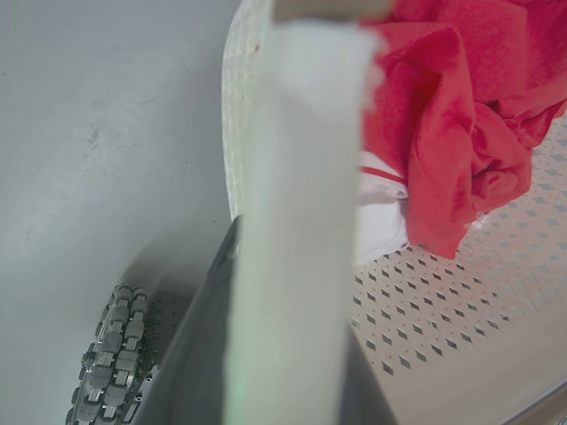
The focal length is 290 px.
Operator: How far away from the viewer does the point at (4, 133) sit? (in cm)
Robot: About 30.4 centimetres
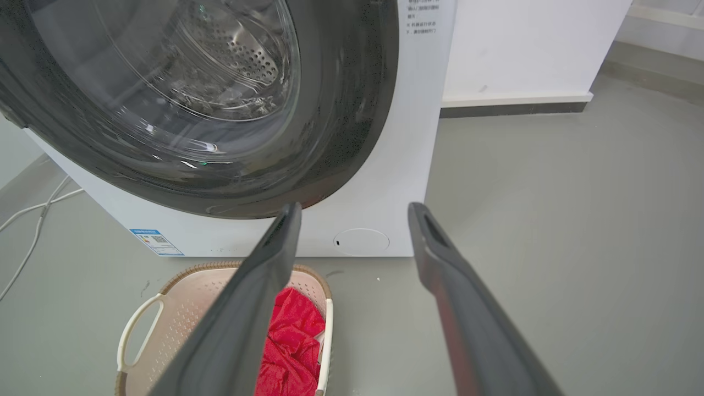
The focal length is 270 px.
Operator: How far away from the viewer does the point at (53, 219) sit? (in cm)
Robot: About 86.1 centimetres
